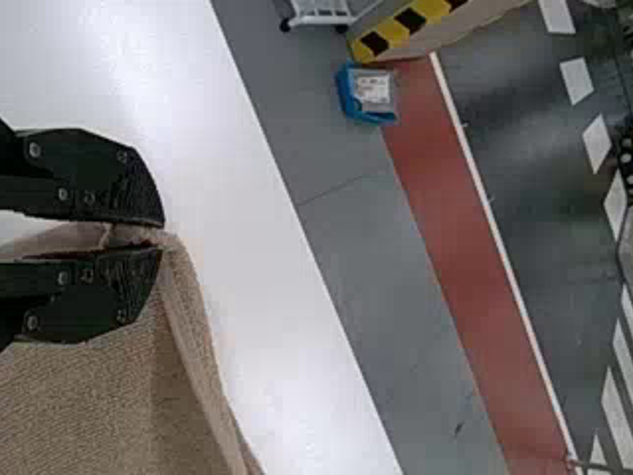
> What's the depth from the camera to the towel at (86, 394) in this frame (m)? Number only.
0.2
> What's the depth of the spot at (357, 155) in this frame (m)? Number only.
1.8
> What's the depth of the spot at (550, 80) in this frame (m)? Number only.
4.9
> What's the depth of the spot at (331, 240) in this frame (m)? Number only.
1.6
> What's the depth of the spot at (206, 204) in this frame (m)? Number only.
0.3
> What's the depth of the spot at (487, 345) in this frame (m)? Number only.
2.4
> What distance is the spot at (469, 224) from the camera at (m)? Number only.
2.5
